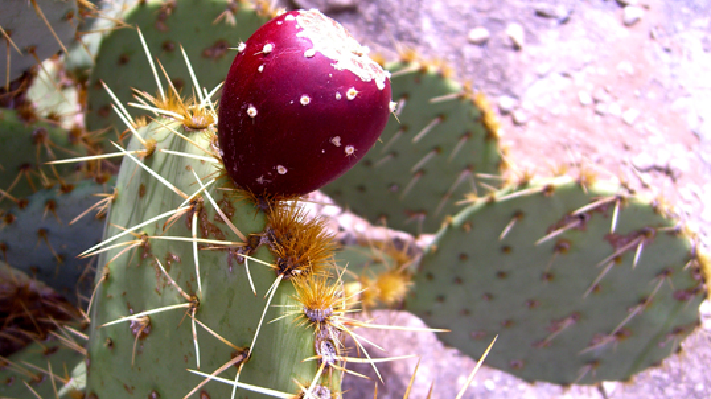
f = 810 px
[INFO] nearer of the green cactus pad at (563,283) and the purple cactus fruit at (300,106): purple cactus fruit
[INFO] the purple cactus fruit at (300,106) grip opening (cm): 4.1
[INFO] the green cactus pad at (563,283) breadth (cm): 10.3
